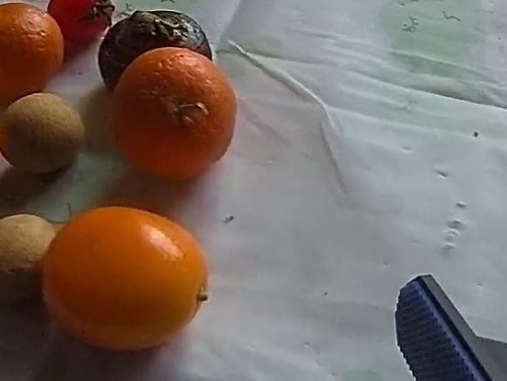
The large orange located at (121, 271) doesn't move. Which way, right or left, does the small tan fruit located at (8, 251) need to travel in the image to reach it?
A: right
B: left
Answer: A
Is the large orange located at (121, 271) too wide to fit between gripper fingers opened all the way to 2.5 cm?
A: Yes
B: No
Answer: A
